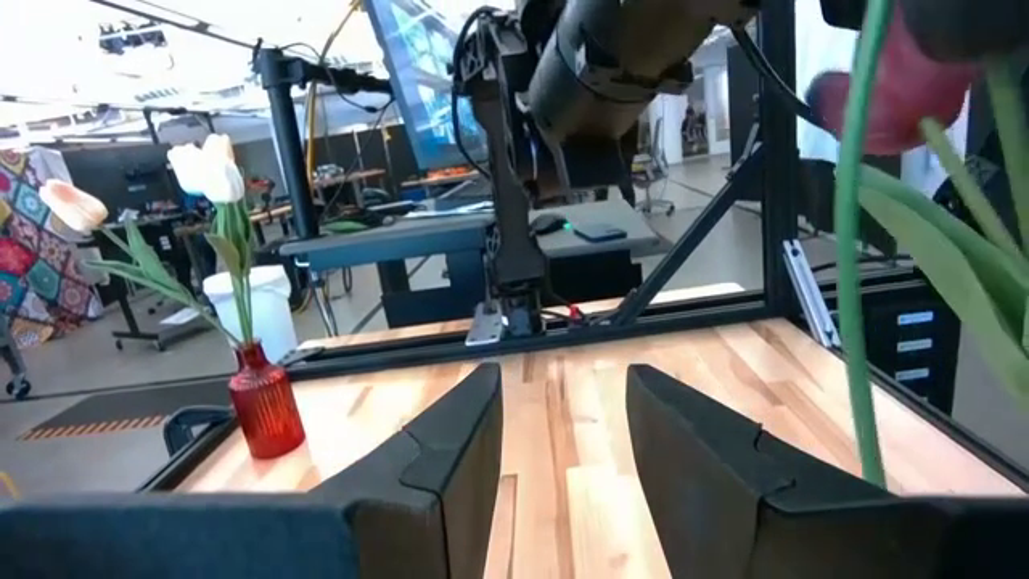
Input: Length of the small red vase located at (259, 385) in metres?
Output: About 0.125 m
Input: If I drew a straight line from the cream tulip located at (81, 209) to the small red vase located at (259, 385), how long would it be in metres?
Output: About 0.224 m
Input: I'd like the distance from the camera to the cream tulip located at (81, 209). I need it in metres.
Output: About 0.451 m
